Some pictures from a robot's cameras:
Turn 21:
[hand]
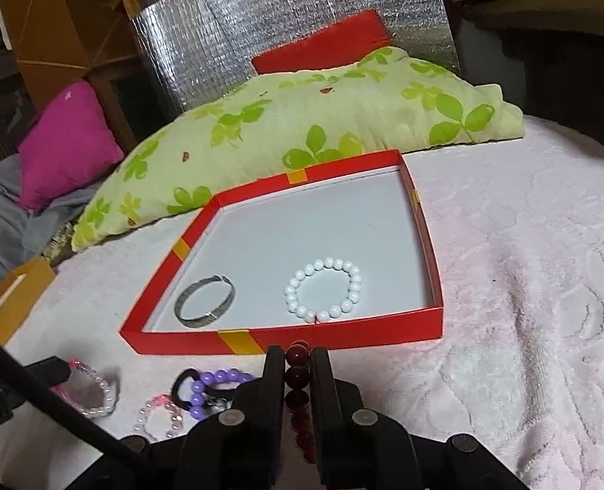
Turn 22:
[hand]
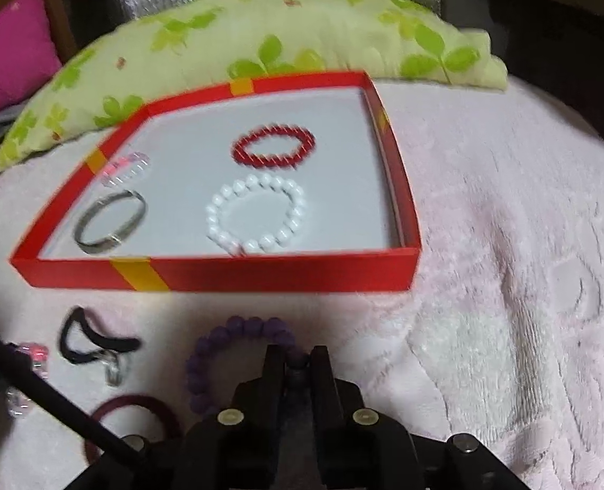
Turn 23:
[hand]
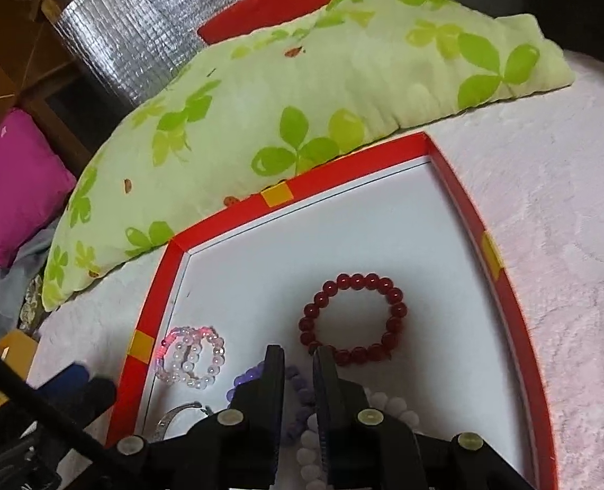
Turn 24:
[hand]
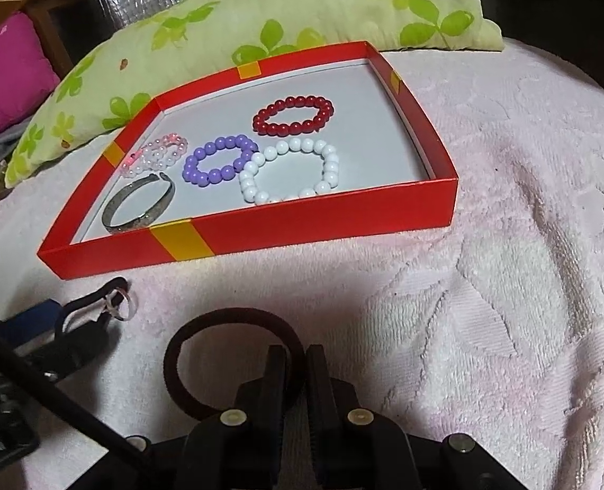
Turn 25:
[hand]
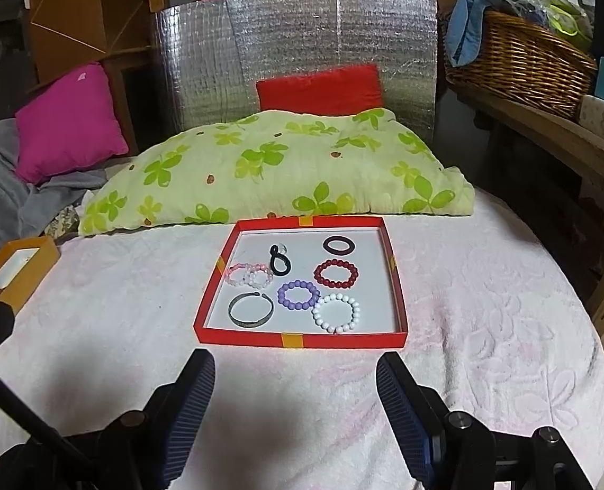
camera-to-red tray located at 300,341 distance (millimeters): 373
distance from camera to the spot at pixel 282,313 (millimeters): 429
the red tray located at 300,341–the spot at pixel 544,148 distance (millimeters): 604
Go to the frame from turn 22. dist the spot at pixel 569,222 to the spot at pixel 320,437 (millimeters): 229
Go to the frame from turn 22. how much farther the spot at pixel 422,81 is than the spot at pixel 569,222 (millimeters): 196
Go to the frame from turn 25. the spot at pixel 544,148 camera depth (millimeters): 505
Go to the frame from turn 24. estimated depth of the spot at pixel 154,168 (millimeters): 255
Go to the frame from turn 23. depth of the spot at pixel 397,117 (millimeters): 286
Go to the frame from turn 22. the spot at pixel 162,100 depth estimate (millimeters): 342
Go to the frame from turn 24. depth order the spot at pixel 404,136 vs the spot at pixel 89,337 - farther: spot at pixel 404,136
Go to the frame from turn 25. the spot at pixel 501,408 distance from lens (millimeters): 286
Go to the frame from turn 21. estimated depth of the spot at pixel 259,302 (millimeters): 270
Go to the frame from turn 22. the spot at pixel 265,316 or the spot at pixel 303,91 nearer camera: spot at pixel 265,316
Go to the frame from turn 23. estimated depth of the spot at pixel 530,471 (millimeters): 88
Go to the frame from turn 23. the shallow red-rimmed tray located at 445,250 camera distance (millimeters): 188
